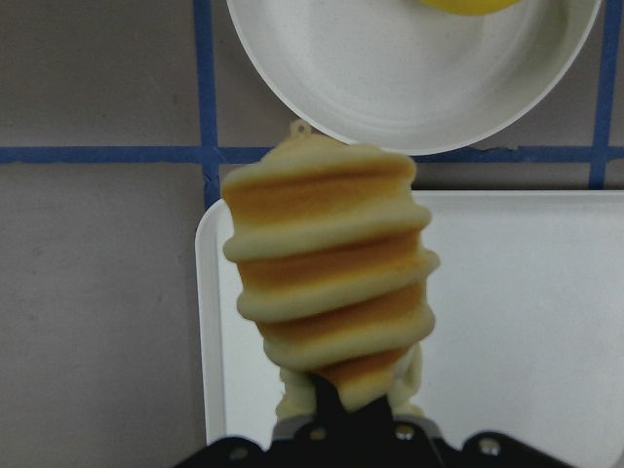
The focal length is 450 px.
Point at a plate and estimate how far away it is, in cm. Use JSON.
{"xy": [406, 77], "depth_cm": 25.7}
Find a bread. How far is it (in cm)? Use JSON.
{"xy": [334, 265], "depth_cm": 12.4}
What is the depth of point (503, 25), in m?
0.253
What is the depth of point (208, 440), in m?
0.308
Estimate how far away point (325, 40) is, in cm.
25.2
